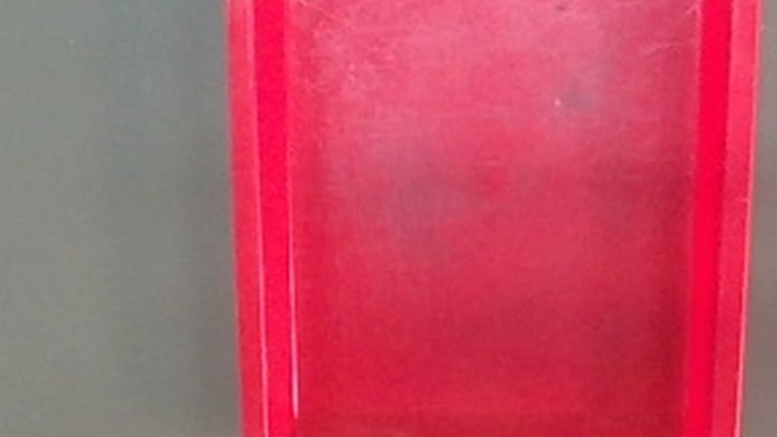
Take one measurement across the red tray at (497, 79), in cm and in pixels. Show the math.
True span ≈ 26.2 cm
Opposite edges: (237, 199), (748, 199)
Span in pixels = 748 − 237 = 511 px
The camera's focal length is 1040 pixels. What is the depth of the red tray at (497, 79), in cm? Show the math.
Depth = focal length × true span / span in pixels = 1040 × 26.2 / 511 = 53.3 cm
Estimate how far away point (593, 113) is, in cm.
54.8
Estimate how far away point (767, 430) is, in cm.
57.7
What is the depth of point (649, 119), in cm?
54.8
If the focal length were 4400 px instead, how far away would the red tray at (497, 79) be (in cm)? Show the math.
Depth = focal length × true span / span in pixels = 4400 × 26.2 / 511 = 225.6 cm
